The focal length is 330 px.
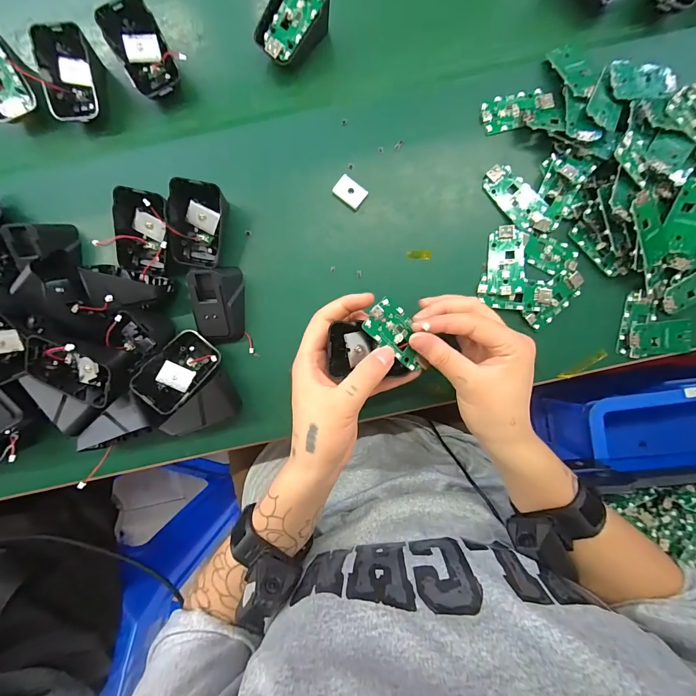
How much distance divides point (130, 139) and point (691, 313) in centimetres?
56.5

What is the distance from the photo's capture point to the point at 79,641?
1.351 ft

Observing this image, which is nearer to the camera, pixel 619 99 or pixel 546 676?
pixel 546 676

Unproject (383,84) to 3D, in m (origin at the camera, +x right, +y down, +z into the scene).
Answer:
(0.034, -0.250, 0.316)

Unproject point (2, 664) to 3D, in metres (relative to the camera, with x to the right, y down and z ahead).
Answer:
(-0.360, 0.330, 0.348)

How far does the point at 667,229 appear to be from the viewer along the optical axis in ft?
0.975

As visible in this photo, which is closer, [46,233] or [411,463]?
[46,233]

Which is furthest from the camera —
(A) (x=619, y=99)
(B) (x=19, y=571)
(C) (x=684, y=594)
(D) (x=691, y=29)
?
(B) (x=19, y=571)

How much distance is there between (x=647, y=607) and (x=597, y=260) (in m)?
0.283

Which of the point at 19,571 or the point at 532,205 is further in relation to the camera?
the point at 19,571

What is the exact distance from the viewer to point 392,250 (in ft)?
1.041

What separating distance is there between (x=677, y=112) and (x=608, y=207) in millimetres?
105

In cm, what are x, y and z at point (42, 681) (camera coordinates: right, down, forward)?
(-34.0, 37.2, 37.2)

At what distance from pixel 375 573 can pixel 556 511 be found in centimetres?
15.5

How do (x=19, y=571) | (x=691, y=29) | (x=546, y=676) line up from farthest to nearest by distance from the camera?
1. (x=19, y=571)
2. (x=691, y=29)
3. (x=546, y=676)

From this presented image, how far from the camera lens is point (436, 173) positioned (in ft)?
1.032

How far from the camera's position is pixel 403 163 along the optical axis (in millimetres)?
314

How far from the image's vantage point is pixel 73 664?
0.403m

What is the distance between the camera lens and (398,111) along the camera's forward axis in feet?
1.037

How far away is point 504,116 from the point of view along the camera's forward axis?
311 mm

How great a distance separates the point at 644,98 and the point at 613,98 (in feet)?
0.088

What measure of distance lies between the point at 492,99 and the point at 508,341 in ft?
0.776

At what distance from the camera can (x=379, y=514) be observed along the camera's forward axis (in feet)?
1.065
